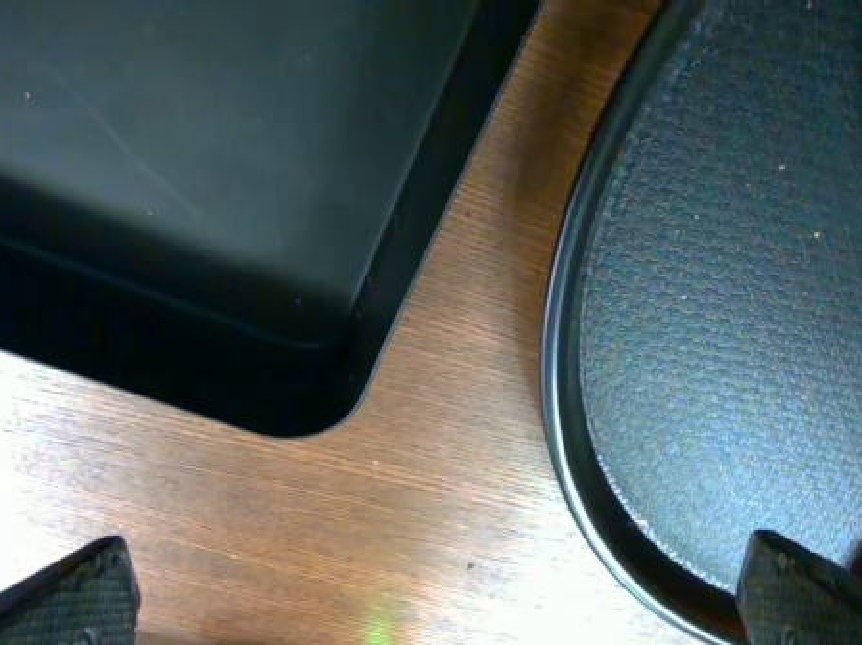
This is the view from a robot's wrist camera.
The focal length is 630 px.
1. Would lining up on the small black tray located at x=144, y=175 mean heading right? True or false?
false
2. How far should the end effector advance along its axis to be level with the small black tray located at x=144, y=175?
11.9 cm
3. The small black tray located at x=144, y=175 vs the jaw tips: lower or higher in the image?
higher
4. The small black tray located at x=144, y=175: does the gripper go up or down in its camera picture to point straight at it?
up
